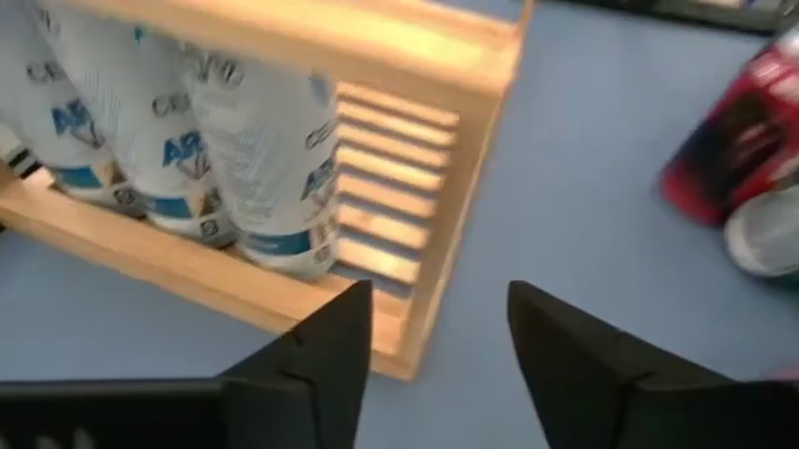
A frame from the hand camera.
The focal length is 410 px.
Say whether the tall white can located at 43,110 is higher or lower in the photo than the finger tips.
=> higher
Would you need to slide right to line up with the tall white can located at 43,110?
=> nope
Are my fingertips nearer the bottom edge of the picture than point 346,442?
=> nope
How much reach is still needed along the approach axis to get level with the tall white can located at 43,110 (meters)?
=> 0.087
